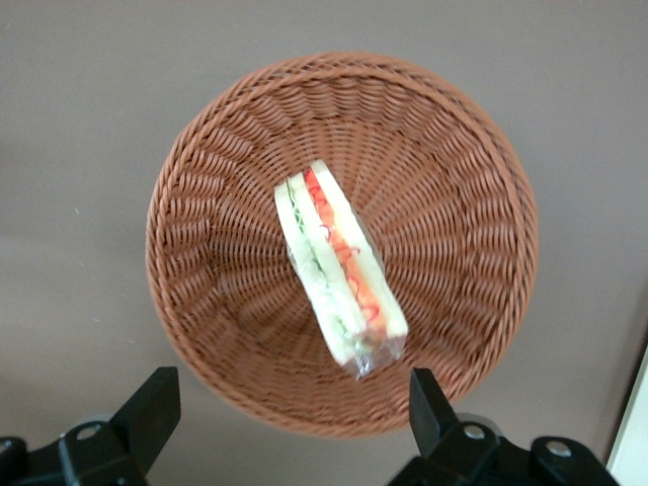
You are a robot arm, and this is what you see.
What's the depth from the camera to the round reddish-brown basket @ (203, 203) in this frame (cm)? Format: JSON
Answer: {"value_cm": 31.5}
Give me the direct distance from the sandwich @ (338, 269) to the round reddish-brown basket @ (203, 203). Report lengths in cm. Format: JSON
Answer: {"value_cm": 13.6}
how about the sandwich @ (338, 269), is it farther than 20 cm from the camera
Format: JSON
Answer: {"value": true}
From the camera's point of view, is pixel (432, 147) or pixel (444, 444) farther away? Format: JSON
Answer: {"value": "pixel (432, 147)"}
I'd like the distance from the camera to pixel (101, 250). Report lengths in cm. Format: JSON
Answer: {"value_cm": 34.5}
